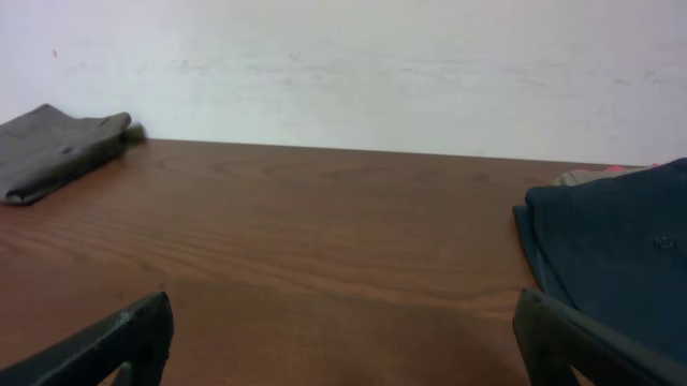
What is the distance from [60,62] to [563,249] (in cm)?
87.1

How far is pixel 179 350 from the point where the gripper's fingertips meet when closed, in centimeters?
24.7

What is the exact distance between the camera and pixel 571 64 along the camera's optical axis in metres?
0.48

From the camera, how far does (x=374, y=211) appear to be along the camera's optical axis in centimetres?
44.6

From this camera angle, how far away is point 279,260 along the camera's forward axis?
1.229ft

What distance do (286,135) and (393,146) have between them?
0.633 ft

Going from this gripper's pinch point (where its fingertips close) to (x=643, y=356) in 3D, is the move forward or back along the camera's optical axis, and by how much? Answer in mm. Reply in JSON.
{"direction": "back", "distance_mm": 35}

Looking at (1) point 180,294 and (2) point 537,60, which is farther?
(2) point 537,60

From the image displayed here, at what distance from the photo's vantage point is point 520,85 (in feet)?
1.66

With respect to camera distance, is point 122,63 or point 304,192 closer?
point 304,192

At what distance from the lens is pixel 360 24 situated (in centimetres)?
51.3

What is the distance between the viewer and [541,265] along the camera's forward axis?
1.107 ft

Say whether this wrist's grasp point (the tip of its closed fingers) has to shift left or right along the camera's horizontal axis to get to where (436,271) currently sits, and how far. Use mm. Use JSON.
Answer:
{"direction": "right", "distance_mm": 97}

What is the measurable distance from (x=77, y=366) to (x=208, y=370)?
23.5 centimetres

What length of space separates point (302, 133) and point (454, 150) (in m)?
0.26

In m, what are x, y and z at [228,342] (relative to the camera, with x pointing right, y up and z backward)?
(-0.093, -0.125, -0.287)

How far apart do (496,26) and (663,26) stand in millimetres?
199

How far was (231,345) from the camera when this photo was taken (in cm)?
28.4

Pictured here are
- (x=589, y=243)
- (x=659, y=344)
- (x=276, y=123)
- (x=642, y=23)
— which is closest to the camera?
(x=659, y=344)

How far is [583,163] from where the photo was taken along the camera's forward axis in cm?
54.0

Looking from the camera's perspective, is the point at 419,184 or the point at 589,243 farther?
the point at 419,184

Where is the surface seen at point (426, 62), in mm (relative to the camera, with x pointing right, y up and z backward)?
(129, 193, -520)

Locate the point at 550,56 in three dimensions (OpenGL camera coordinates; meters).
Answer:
(0.292, 0.189, -0.481)

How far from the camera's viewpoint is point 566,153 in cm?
54.1

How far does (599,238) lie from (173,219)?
0.49 m

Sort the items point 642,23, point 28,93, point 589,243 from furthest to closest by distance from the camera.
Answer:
point 28,93 > point 642,23 > point 589,243

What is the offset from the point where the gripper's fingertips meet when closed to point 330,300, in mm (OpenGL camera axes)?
(-9, -67, -228)
